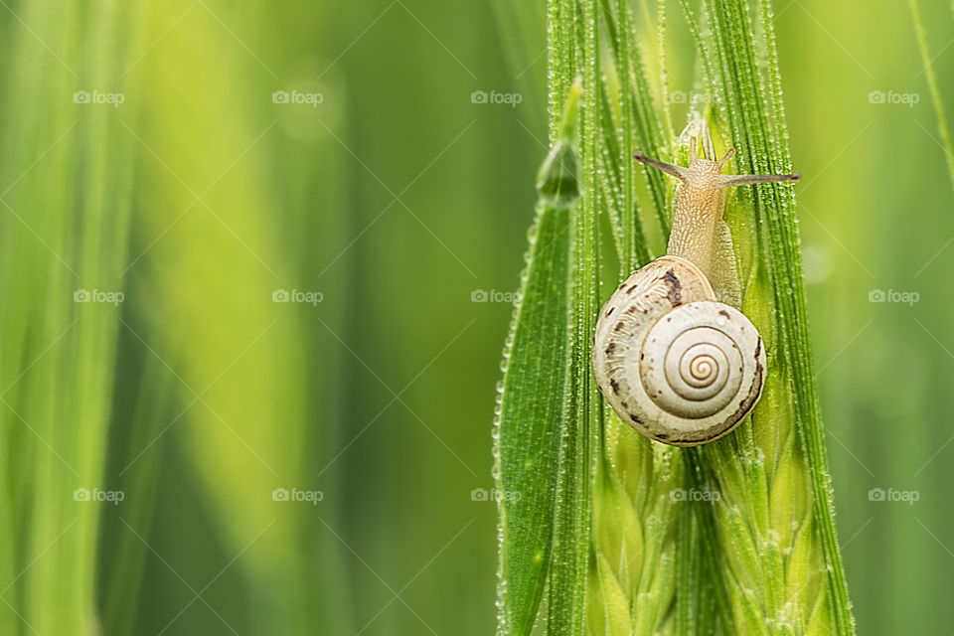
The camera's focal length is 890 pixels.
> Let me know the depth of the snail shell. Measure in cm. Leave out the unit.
6.8
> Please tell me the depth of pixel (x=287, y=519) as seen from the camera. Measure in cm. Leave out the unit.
8.7
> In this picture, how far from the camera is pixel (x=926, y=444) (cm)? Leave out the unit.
8.8
